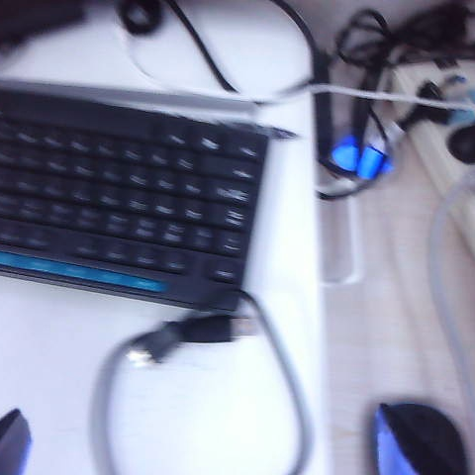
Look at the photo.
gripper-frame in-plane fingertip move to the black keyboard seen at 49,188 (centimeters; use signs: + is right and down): [-12.6, 4.9]
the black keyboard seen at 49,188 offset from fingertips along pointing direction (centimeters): 20.9
